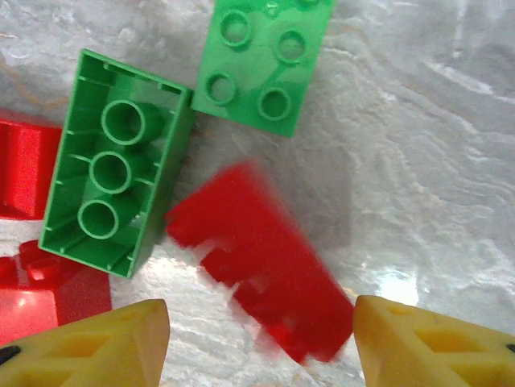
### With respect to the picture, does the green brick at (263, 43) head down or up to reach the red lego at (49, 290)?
Down

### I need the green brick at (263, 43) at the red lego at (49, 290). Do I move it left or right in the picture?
Left

